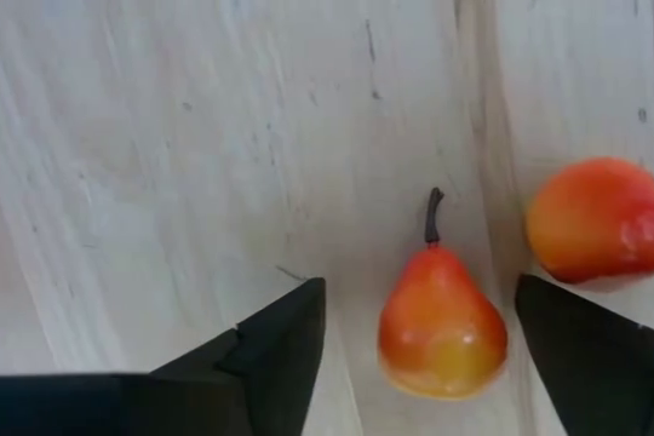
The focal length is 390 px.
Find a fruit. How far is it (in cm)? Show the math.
Pixel: (442, 326)
Endpoints: (398, 280), (504, 324)
Size in pixels = sqrt((504 - 398)^2 + (324 - 280)^2) = 115 px
Real size ≈ 2.6 cm
Depth = focal length * real size / size in pixels = 390 * 2.6 / 115 = 8.8 cm
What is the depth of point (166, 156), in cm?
10.8
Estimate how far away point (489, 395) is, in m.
0.11
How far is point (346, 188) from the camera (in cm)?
10.6
